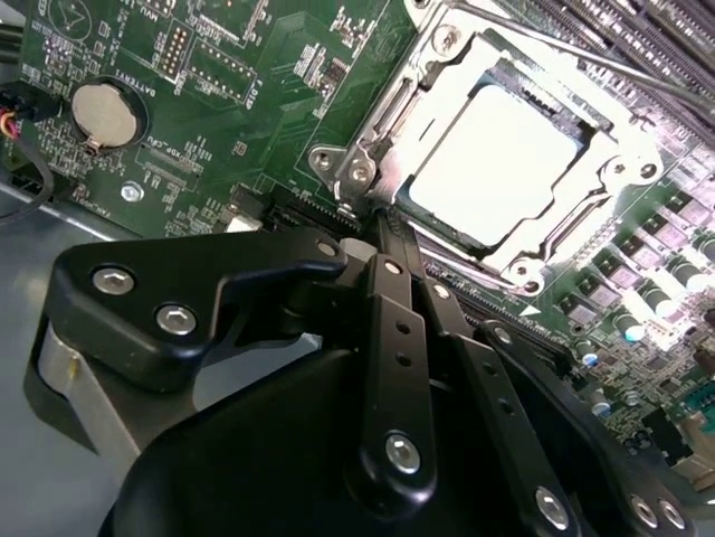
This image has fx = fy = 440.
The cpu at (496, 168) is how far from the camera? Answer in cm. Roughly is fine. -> roughly 14 cm
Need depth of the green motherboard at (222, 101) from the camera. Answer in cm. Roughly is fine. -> roughly 14 cm
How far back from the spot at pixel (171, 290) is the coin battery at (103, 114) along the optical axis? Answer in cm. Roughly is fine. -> roughly 6 cm
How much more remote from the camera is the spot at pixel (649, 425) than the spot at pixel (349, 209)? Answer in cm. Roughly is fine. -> roughly 5 cm
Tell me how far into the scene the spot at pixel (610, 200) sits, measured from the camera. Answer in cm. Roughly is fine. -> roughly 15 cm
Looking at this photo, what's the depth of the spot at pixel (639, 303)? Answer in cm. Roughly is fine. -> roughly 18 cm
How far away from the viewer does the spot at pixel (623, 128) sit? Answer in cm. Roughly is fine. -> roughly 14 cm
